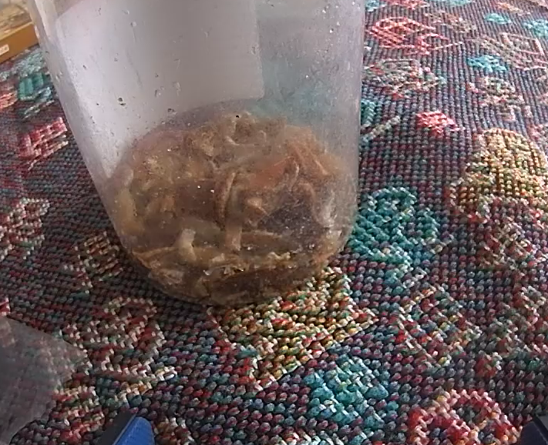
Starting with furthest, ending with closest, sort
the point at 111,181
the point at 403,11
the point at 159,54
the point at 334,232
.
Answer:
the point at 403,11 → the point at 334,232 → the point at 111,181 → the point at 159,54

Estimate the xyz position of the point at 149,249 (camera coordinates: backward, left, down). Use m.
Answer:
(-0.129, 0.035, 0.007)

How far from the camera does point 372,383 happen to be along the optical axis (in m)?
0.11

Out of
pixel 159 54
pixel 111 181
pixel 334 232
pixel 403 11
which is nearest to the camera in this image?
pixel 159 54

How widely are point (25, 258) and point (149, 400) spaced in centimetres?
8.3

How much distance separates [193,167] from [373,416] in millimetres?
74

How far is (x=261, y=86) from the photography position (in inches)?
3.78

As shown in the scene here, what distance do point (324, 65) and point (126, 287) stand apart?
0.302 ft

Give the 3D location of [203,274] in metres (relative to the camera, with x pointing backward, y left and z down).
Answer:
(-0.130, 0.020, 0.014)

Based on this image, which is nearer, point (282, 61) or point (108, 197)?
point (282, 61)

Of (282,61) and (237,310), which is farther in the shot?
(237,310)

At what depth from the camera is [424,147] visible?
17.7cm

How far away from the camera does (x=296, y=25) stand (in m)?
0.09

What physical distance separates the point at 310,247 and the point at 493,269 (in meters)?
0.06

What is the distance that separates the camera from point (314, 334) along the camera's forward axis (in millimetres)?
127

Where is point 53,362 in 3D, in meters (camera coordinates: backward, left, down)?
(-0.129, 0.068, 0.040)

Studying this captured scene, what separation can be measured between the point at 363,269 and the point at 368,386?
39mm

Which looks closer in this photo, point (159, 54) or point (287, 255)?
point (159, 54)

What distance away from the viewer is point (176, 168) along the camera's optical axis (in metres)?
0.11

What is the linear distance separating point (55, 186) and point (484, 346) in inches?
6.92

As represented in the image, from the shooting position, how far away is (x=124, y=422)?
0.10 meters

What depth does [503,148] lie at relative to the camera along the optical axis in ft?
0.57

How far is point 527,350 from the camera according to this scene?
113 millimetres
